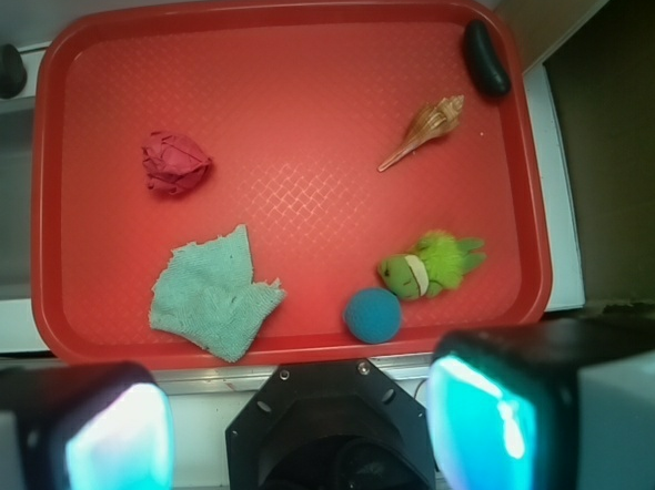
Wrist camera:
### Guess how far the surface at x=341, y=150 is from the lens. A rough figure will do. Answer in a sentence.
The depth of the surface at x=341, y=150 is 30 cm.

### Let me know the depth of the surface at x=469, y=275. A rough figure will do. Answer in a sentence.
Seen from the camera, the surface at x=469, y=275 lies at a depth of 30 cm.

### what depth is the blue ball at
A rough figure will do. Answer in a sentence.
The distance from the camera to the blue ball is 27 cm.

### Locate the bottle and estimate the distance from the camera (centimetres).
I can't find the bottle in this picture.

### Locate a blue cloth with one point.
x=211, y=296

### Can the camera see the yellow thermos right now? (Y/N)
N

